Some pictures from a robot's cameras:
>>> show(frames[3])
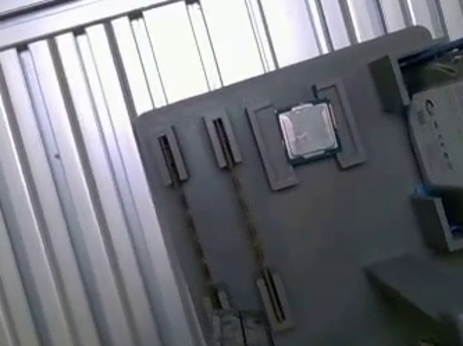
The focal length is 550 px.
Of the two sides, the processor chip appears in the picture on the right.
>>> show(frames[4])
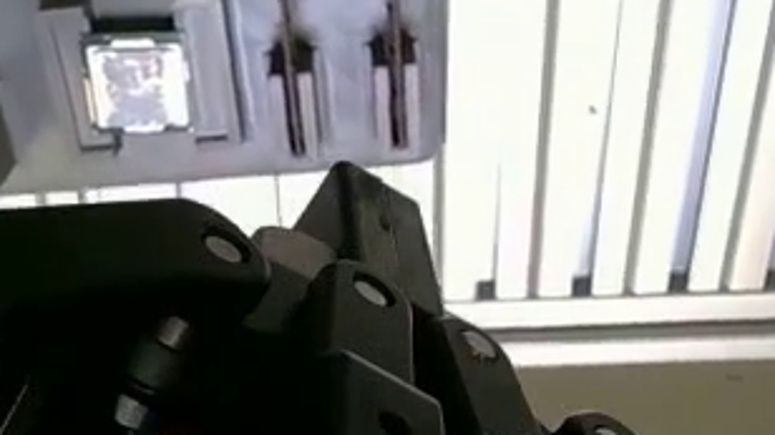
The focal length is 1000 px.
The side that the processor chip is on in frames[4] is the left.
